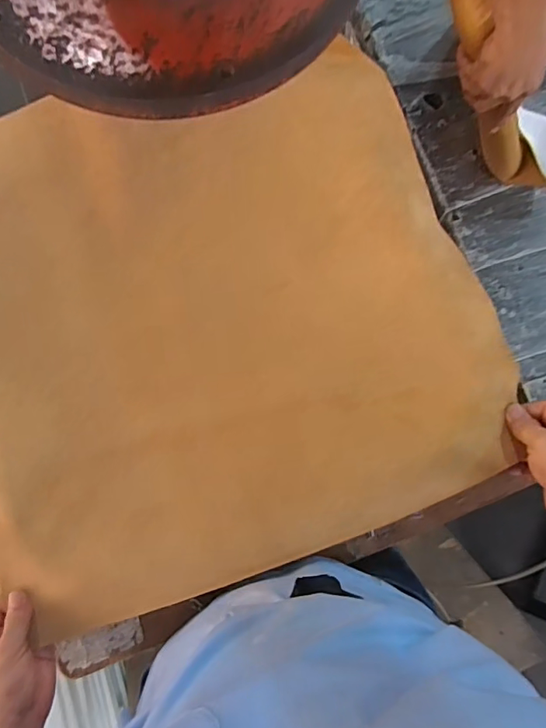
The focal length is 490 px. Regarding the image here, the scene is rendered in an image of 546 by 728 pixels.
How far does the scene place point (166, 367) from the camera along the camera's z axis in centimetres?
53.5

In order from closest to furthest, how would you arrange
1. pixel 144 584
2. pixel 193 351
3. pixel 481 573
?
pixel 144 584 → pixel 193 351 → pixel 481 573

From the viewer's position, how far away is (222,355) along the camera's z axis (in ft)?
1.806

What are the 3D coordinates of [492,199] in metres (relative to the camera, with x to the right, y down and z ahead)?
(0.410, -0.299, 1.053)

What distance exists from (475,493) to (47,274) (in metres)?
0.568

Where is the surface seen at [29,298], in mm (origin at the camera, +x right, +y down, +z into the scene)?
(-271, -68, 528)

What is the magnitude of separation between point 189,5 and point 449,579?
1.402 meters

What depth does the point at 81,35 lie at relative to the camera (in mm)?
163

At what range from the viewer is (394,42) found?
1096 mm

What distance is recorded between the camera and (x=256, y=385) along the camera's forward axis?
548mm

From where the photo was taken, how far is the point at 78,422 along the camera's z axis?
1.652 feet

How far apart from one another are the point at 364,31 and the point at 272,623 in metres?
1.172

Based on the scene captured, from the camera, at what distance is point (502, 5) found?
0.621 meters

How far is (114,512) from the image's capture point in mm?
478

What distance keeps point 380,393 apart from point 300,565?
207mm

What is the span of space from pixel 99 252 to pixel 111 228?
3.1 centimetres

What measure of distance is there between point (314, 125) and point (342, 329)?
0.763 feet

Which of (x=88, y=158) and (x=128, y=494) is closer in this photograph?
(x=128, y=494)

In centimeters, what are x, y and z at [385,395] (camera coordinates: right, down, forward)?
(12.0, 4.1, 55.1)

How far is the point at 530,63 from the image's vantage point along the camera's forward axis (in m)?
0.675

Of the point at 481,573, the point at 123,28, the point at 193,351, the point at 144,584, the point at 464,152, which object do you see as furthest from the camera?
the point at 481,573

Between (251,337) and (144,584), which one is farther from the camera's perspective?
(251,337)

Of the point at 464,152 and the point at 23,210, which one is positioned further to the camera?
the point at 464,152
